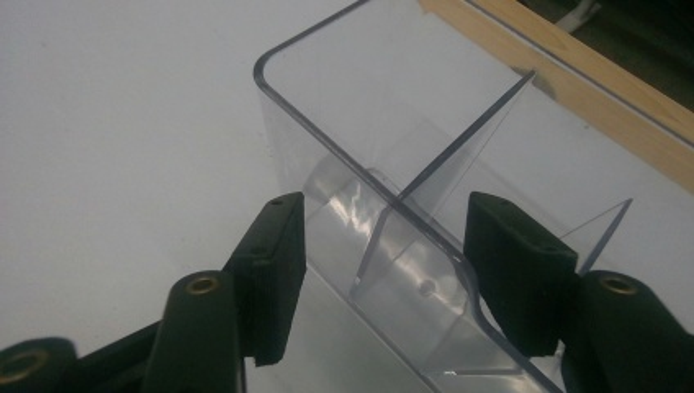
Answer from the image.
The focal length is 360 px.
Looking at this photo, what's the depth of pixel (189,251)?
A) 24.3cm B) 10.6cm C) 16.1cm
C
Assess if pixel (352,329) is at a larger distance from the camera than pixel (414,166).
A) No B) Yes
A
Estimate the camera's range to pixel (164,43).
A) 12.8cm B) 21.8cm
B
At what distance from the camera does pixel (385,149) appear?
A) 9.0cm B) 4.1cm C) 1.9cm D) 19.8cm
D
What's the distance to pixel (252,125) from the camera position?
A) 19.6cm B) 9.4cm C) 13.6cm
A
If I'm looking through this camera, how far away is pixel (493,289)?
A) 8.3cm B) 4.7cm
A
